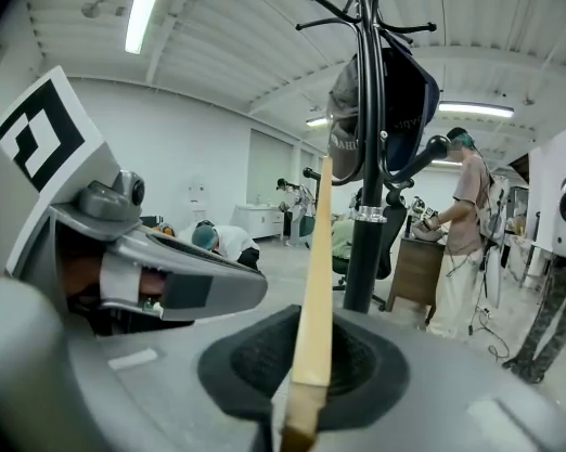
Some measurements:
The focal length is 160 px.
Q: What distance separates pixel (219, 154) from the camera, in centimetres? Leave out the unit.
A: 299.4
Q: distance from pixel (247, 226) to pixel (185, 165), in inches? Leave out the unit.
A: 63.0
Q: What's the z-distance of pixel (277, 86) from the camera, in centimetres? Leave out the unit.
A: 231.3
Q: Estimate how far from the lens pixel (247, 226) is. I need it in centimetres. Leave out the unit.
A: 329.8
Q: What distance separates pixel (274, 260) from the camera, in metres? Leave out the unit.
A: 2.785
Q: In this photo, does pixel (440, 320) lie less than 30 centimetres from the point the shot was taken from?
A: no
